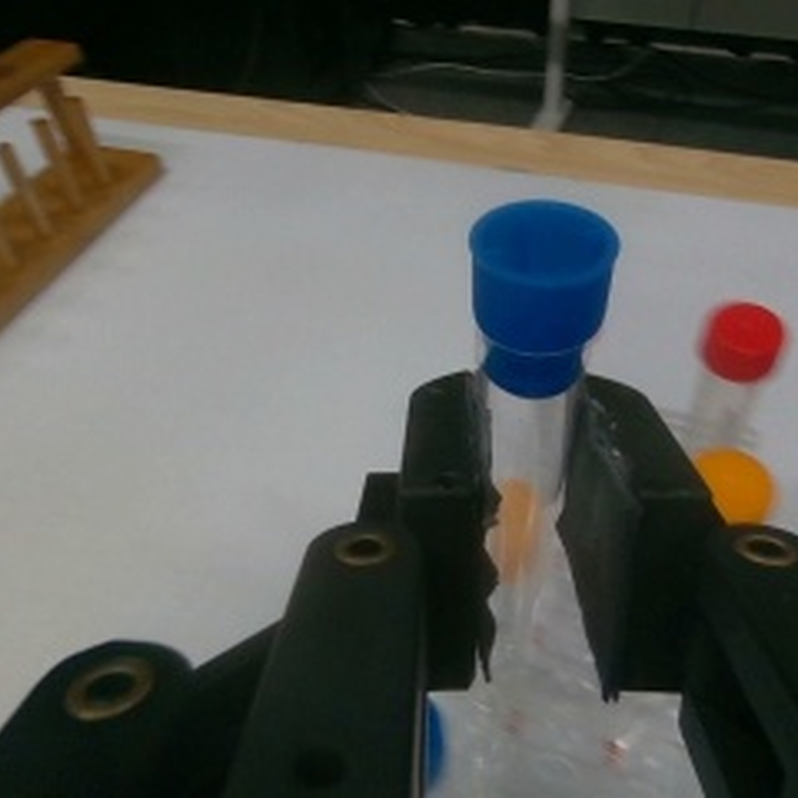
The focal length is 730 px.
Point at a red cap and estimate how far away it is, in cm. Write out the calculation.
Pixel: (743, 340)
Edge pixels: (703, 342), (783, 342)
Size in pixels = 783 - 703 = 80 px
Actual size: about 2.0 cm
Depth = focal length * actual size / size in pixels = 730 * 2.0 / 80 = 18.2 cm
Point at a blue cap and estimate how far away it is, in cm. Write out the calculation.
Pixel: (543, 241)
Edge pixels: (543, 201), (543, 397)
Size in pixels = 397 - 201 = 196 px
Actual size: about 2.1 cm
Depth = focal length * actual size / size in pixels = 730 * 2.1 / 196 = 7.8 cm
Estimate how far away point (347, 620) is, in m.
0.061
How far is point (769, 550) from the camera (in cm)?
7.2
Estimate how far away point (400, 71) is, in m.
2.005
